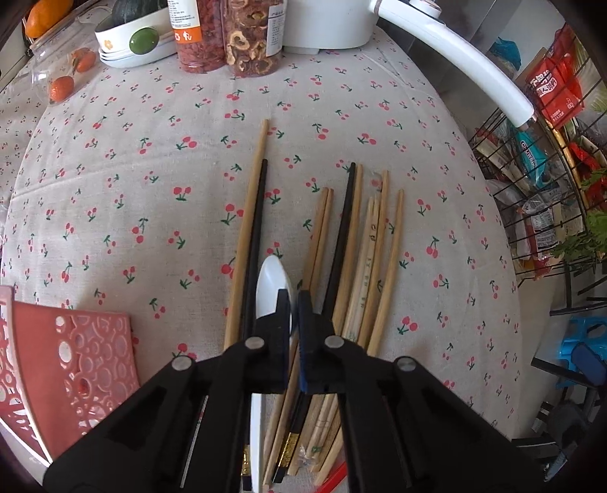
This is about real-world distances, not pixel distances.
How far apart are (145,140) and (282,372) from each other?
0.649 feet

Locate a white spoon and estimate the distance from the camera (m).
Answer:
(270, 283), 0.133 m

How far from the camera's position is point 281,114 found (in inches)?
7.01

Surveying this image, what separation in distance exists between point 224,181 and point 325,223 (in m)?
0.08

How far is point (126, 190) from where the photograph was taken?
0.470 feet

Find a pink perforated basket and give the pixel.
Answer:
[76,372]

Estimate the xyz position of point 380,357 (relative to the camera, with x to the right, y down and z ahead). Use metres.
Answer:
(0.058, 0.079, 0.133)

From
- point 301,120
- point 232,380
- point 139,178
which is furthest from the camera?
point 301,120

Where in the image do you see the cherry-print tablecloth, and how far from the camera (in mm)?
(152, 190), 146 mm

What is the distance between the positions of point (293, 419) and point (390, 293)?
0.10 m

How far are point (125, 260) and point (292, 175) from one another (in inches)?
5.29

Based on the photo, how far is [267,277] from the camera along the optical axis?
0.444 ft

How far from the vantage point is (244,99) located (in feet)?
0.59

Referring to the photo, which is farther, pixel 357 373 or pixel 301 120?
pixel 301 120

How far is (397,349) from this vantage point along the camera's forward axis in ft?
0.45

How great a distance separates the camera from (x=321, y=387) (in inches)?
2.55

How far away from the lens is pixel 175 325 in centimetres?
12.5

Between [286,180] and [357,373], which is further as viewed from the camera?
[286,180]

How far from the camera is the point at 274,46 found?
16.1 centimetres

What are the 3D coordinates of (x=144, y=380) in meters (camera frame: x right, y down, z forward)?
(-0.098, 0.093, 0.109)
